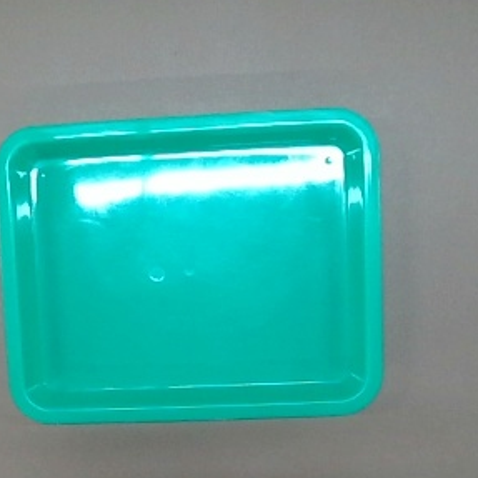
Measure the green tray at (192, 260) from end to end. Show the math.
Actual size ≈ 33.1 cm
Endpoints: (1, 275), (379, 260)
Size in pixels = √((379 - 1)² + (275 - 260)²) = 378 px
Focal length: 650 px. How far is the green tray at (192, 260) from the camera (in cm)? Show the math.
Depth = focal length × actual size / size in pixels = 650 × 33.1 / 378 = 56.9 cm
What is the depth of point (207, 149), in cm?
57.9
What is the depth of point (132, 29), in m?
0.57
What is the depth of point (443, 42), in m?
0.56
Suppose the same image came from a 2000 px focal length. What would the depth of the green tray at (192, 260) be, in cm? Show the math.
Depth = focal length × actual size / size in pixels = 2000 × 33.1 / 378 = 175.1 cm
